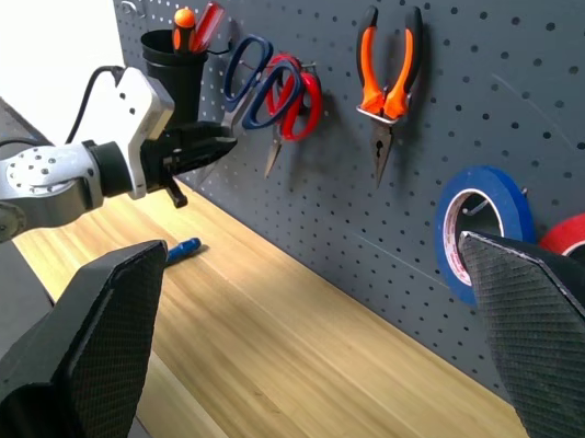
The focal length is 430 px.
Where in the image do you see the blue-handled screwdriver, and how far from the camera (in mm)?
(181,249), 610 mm

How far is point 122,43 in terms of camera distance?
0.765 m

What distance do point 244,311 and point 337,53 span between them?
31.9 centimetres

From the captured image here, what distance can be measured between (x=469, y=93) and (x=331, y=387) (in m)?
0.317

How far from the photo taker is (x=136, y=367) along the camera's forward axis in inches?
3.17

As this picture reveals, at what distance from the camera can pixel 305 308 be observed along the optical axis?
544 mm

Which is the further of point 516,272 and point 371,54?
point 371,54

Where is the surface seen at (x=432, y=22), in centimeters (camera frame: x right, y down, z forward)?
(11.6, -16.4, 36.2)

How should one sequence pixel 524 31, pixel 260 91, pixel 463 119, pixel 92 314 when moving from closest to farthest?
pixel 92 314, pixel 524 31, pixel 463 119, pixel 260 91

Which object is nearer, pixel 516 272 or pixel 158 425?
pixel 516 272

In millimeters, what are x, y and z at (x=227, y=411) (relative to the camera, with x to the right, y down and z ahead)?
(-66, 194, 429)

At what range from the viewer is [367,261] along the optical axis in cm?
54.5

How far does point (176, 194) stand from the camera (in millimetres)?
436

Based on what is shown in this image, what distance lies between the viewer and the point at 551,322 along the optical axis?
2.88 inches

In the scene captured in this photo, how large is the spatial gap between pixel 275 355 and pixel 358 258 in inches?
6.35

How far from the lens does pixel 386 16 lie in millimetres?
388

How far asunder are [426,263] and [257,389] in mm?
228

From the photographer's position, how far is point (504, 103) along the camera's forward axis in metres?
0.348
